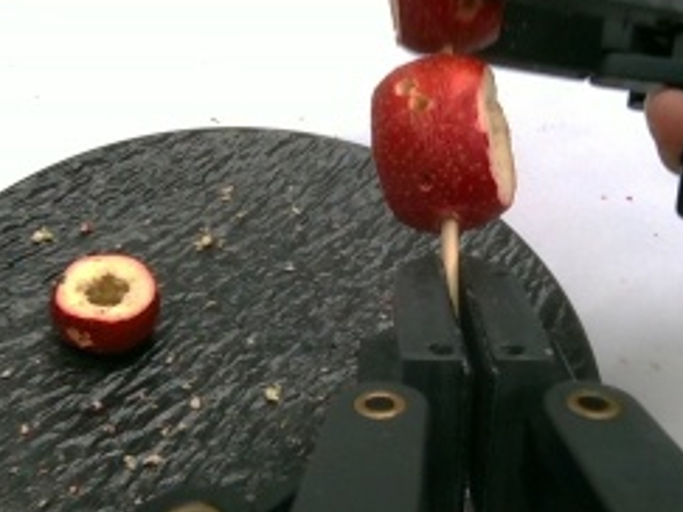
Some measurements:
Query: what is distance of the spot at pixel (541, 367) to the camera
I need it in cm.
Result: 7.4 centimetres
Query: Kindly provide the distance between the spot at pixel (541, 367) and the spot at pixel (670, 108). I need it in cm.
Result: 10.1 centimetres
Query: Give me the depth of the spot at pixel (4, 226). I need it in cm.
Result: 20.3 centimetres
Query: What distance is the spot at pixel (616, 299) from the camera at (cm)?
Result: 24.8 centimetres
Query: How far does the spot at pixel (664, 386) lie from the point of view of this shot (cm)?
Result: 21.8 centimetres
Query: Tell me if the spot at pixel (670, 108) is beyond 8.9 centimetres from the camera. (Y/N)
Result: Y
